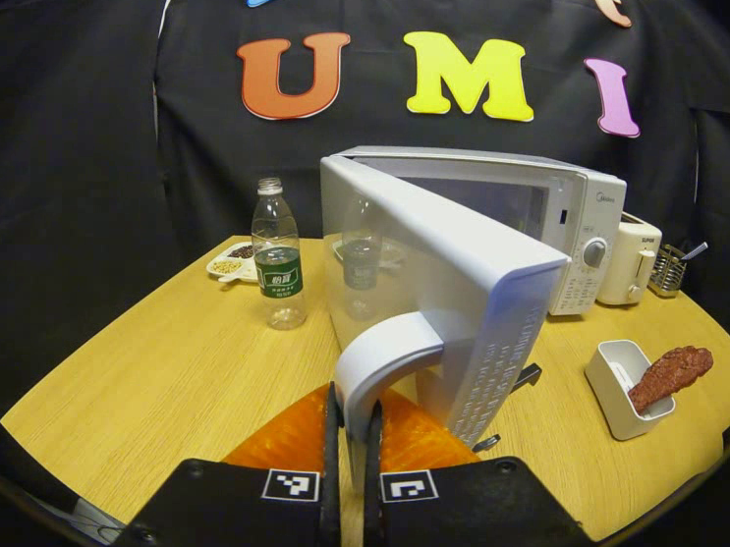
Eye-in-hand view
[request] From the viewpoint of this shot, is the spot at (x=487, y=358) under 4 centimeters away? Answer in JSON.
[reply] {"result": false}
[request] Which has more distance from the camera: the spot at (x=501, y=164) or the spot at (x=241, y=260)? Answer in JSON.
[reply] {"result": "spot at (x=241, y=260)"}
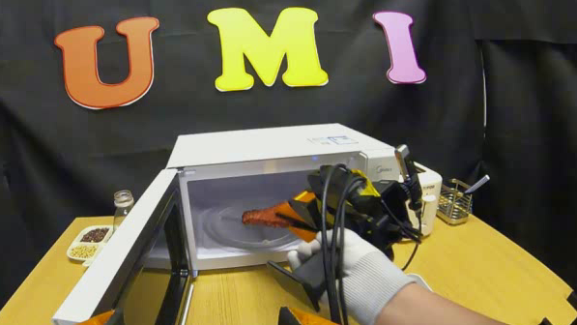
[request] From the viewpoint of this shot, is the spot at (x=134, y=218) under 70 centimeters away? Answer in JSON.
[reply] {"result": true}
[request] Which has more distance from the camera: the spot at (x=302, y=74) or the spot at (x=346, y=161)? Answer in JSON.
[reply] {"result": "spot at (x=302, y=74)"}
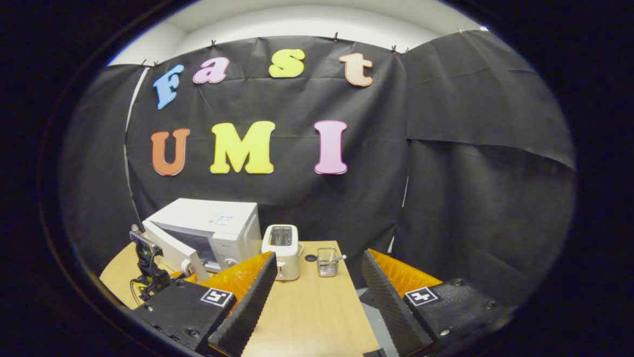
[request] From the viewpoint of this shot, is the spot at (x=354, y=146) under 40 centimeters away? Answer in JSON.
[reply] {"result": false}
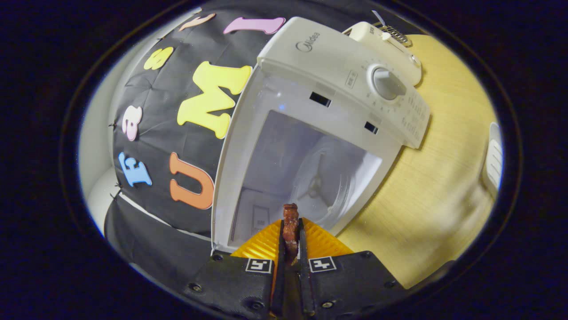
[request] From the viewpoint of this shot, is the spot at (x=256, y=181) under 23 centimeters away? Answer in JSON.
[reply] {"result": false}
